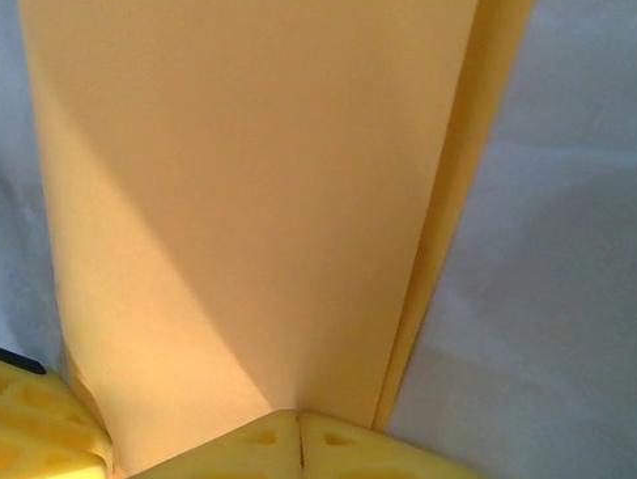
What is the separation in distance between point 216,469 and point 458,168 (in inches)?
2.02

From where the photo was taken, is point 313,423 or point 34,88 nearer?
point 313,423

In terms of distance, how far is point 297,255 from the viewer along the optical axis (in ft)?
0.27

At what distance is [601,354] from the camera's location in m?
0.06

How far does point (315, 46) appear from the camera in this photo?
6.9 centimetres

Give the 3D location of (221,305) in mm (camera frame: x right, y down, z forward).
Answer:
(-18, 12, 96)

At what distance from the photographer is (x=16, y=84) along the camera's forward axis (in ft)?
0.43

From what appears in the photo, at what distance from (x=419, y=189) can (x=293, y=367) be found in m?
0.04

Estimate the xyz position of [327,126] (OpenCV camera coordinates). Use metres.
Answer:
(0.001, -0.016, 0.071)

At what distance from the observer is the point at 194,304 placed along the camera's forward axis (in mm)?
101

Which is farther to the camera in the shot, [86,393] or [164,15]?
[86,393]

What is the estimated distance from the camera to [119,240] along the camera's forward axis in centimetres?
11.3

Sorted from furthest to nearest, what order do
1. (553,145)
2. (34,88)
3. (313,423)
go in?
1. (34,88)
2. (313,423)
3. (553,145)

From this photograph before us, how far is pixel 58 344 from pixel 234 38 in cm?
12.3

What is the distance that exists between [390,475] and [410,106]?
49 millimetres

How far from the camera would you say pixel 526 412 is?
0.07 meters

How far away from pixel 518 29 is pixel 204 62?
48 millimetres

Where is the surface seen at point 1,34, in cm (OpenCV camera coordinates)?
(-8.2, -5.3, 13.0)

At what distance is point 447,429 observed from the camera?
0.238 feet

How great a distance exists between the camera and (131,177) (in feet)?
0.34

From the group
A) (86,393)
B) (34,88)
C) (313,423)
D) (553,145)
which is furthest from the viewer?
(86,393)

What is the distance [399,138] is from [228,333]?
52 millimetres

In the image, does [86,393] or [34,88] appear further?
[86,393]
